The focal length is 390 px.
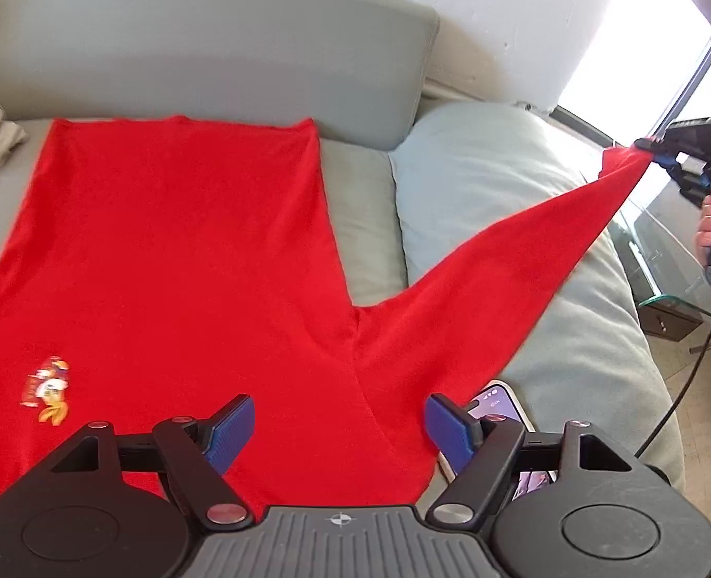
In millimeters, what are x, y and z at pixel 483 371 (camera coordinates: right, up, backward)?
(112, -71, -321)

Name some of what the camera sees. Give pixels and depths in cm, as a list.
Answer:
- gray sofa (193, 47): 45.5 cm
- pale blue pillow (484, 167): 48.8 cm
- red T-shirt (172, 255): 33.4 cm
- phone (499, 403): 30.2 cm

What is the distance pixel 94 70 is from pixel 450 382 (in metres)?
0.657

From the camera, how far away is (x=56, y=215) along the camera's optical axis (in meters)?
0.320

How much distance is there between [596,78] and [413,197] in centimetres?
74.2

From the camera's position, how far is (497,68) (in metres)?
0.649

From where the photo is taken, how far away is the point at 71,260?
0.965 feet

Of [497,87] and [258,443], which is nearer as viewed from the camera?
[258,443]

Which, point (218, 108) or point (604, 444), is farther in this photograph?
point (218, 108)

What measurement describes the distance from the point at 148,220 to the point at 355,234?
0.229 meters

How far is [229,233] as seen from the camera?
1.225ft

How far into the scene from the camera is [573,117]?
0.819 meters

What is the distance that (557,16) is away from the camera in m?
0.543

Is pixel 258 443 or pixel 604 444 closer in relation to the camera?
pixel 604 444

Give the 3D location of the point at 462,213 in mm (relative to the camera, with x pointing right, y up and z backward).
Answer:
(126, 90, -440)

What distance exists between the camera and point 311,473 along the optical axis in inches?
9.26

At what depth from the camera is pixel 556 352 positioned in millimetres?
328

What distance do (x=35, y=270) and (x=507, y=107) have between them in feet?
2.418
